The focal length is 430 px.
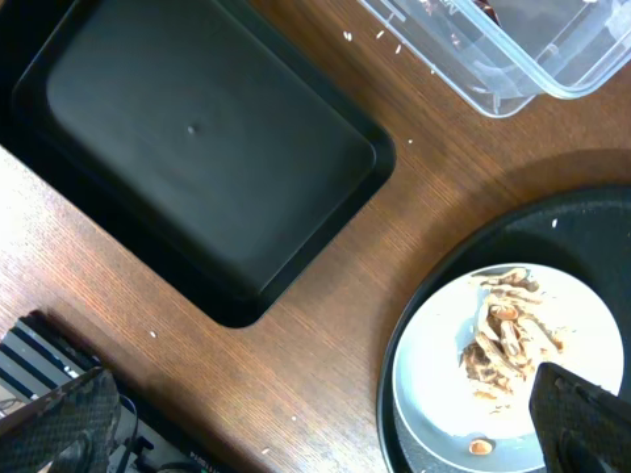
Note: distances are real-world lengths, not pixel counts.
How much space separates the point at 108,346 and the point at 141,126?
0.624ft

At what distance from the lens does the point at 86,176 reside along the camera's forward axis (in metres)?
0.348

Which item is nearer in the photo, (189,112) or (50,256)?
(189,112)

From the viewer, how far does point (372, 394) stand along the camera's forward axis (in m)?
0.371

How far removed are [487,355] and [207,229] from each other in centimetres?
25.2

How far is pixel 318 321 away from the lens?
14.21 inches

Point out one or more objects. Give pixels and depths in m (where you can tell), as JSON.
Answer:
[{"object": "plate", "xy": [446, 381], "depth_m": 0.360}, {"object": "clear tub", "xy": [525, 59]}, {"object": "black tray", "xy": [197, 157], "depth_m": 0.340}]

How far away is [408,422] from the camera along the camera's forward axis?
0.356 metres

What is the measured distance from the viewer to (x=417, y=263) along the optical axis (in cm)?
34.8

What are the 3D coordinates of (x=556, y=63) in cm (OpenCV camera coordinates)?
(17.5, -12.5, 30.1)

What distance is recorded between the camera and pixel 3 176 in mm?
352

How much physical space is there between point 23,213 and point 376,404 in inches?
13.11

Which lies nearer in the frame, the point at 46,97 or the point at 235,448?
the point at 46,97

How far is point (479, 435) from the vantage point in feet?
1.208

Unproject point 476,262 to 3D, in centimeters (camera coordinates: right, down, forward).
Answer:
(13.0, 2.1, 34.1)

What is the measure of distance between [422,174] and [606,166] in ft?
0.477

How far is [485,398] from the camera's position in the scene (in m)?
0.354
